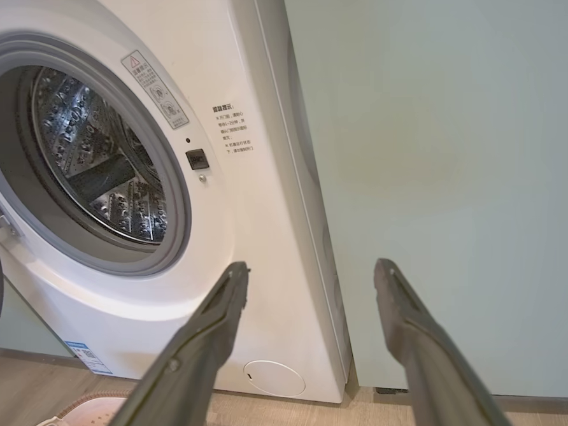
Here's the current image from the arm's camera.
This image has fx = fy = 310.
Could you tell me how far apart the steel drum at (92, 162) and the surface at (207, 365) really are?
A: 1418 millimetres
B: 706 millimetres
B
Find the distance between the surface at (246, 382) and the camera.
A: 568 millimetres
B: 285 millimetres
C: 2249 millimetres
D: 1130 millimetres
A
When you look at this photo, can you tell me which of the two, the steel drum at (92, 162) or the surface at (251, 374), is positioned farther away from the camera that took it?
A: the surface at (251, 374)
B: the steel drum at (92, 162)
B
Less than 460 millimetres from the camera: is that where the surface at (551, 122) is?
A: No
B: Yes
B
